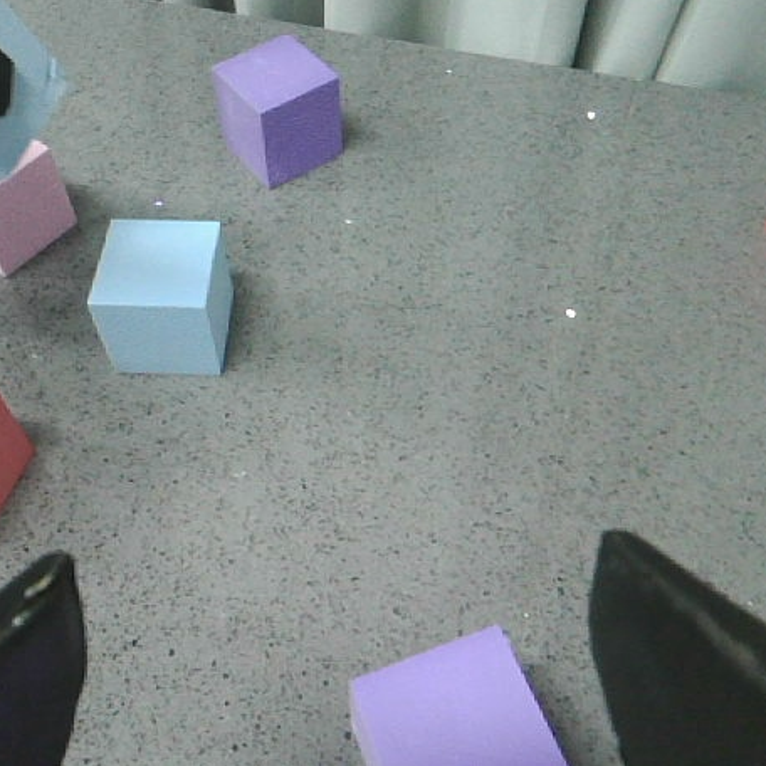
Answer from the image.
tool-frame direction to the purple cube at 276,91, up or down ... Up
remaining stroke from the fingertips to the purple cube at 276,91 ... 439 millimetres
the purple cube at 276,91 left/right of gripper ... Left
